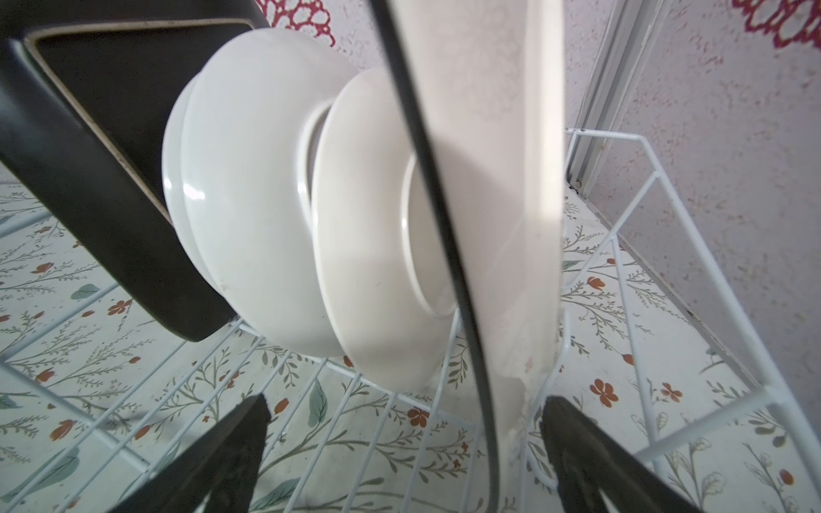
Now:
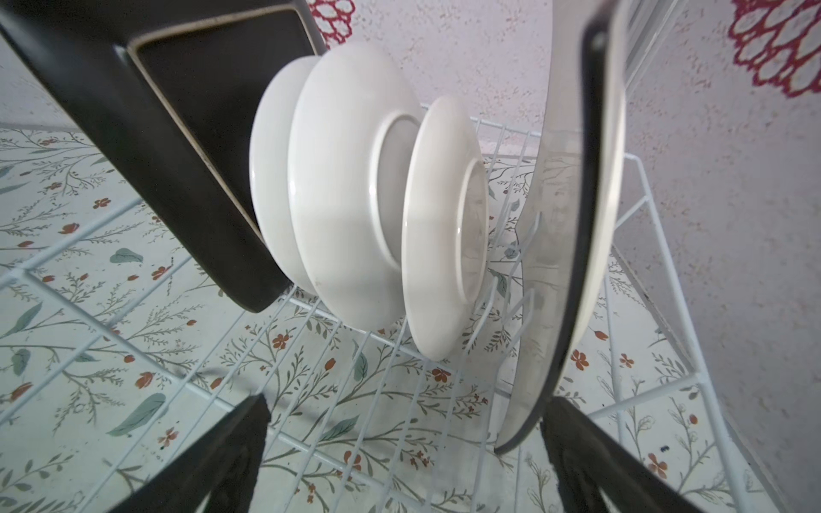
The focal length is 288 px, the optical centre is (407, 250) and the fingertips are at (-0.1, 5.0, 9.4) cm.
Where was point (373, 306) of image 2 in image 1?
[312, 321]
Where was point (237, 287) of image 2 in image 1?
[167, 308]
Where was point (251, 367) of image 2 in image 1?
[188, 411]
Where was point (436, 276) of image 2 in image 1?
[370, 264]
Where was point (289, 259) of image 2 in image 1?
[199, 262]
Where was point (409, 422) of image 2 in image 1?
[358, 482]
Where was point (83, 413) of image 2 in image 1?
out of view
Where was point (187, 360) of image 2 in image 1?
[118, 404]
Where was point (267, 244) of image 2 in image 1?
[188, 254]
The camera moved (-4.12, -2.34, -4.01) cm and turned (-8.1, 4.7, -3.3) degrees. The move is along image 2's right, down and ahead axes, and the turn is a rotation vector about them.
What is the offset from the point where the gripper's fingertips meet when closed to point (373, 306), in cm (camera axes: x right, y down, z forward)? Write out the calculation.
In image 1: (312, 321)
Lens distortion: small
Corrected for the turn = (312, 321) rotated by (8.1, -4.7, 3.3) degrees = (285, 274)
Disparity in x = 285 − 373 = -88 px
Pixels from centre = 285 − 407 = -122 px
Depth = (focal length × move right − pixels from centre × move ahead) ÷ disparity = (288 × (-4.12) − (-122) × (-4.01)) ÷ (-88) = (-1186.56 − 489.22) ÷ (-88) = -1675.78 ÷ (-88) = 19.0 cm
Right of the camera ≈ -2.2 cm
Down from the camera ≈ 3.5 cm
From the fingertips = (right, down, depth) − fingertips = (-2.2, 3.5, 19.0) − (-0.1, 5.0, 9.4) = (-2.1, -1.5, 9.6) cm
Would the fingertips close on that exact spot? no
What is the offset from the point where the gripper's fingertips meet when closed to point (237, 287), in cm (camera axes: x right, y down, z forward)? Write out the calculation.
In image 1: (167, 308)
Lens distortion: small
Corrected for the turn = (167, 308) rotated by (8.1, -4.7, 3.3) degrees = (126, 254)
Disparity in x = 126 − 237 = -111 px
Pixels from centre = 126 − 407 = -281 px
Depth = (focal length × move right − pixels from centre × move ahead) ÷ disparity = (288 × (-4.12) − (-281) × (-4.01)) ÷ (-111) = (-1186.56 − 1126.81) ÷ (-111) = -2313.37 ÷ (-111) = 20.8 cm
Right of the camera ≈ -12.3 cm
Down from the camera ≈ 2.5 cm
From the fingertips = (right, down, depth) − fingertips = (-12.3, 2.5, 20.8) − (-0.1, 5.0, 9.4) = (-12.2, -2.5, 11.4) cm
Would the fingertips close on that exact spot? no
